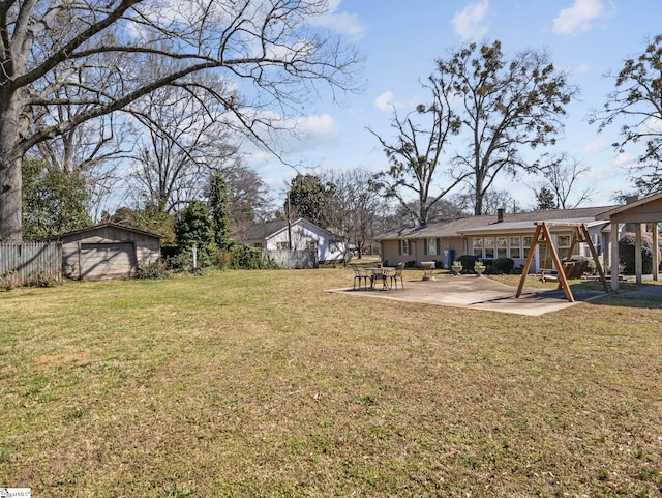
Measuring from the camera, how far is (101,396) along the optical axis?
4.37 metres

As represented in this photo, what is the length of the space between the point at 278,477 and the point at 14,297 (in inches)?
539

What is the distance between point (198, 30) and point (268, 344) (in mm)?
8339

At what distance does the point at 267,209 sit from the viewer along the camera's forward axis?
44.0 meters

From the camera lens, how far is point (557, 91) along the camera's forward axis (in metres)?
29.7

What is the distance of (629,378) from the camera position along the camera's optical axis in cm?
468

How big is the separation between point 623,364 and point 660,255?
61.0ft

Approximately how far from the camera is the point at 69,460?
10.1 ft

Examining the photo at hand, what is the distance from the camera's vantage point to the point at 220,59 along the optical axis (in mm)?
10289

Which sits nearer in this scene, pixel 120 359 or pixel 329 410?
pixel 329 410

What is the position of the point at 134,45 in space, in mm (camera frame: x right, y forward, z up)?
(-5705, 11094, 5931)

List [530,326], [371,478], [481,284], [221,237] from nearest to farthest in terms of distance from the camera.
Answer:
1. [371,478]
2. [530,326]
3. [481,284]
4. [221,237]

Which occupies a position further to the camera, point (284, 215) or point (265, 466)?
point (284, 215)

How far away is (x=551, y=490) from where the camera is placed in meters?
2.66

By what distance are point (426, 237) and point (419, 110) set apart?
40.8 ft

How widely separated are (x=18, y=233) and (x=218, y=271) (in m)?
10.7

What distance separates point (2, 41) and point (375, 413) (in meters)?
15.2

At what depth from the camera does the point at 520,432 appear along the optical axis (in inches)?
135

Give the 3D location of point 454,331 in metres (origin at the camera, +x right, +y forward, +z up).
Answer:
(2.33, 7.20, -1.56)

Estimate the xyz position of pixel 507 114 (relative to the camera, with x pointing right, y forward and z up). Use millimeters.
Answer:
(14178, 30641, 10810)

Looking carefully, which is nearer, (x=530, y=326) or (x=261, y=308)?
(x=530, y=326)

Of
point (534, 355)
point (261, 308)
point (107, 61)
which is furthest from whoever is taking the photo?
point (107, 61)

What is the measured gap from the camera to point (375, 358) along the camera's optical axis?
562cm
